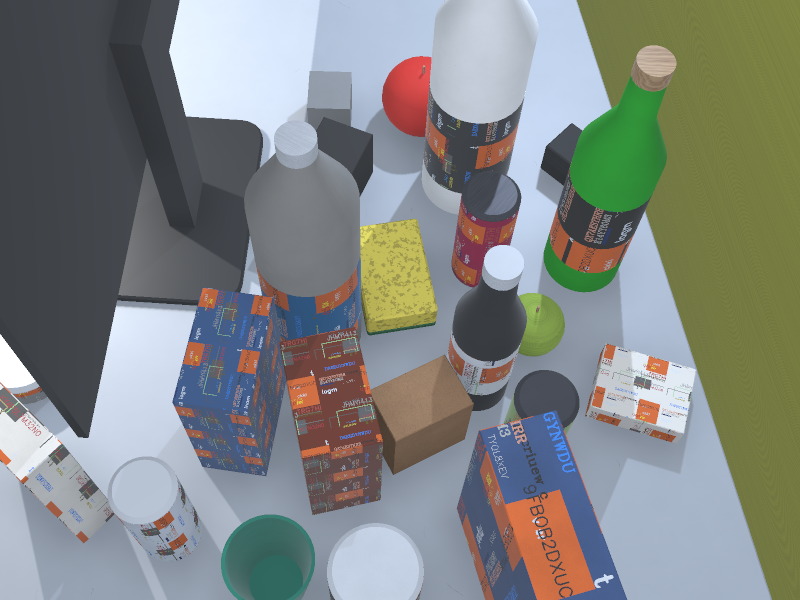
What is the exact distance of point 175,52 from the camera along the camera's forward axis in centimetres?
113.3

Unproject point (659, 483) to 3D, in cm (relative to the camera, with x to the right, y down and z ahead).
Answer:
(23.5, 16.6, 92.2)

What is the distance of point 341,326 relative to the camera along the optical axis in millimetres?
896

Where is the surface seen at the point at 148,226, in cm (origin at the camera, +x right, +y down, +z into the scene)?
(-25.2, -7.4, 101.8)

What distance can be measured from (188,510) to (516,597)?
0.895 feet

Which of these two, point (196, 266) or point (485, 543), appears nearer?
point (485, 543)

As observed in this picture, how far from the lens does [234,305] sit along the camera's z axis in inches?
31.97

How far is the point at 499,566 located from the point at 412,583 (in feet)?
0.220

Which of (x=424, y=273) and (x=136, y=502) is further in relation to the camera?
(x=424, y=273)

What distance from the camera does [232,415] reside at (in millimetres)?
782

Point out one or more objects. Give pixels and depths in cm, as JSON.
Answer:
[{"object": "sponge", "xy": [395, 278], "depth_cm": 97.3}]

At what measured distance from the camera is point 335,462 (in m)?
0.784

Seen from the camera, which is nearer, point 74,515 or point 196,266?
point 74,515

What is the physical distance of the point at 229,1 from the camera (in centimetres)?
116.9

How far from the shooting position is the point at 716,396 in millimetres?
1419

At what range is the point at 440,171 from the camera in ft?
3.263

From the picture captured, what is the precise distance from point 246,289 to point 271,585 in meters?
0.289

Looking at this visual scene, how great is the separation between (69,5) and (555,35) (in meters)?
0.626
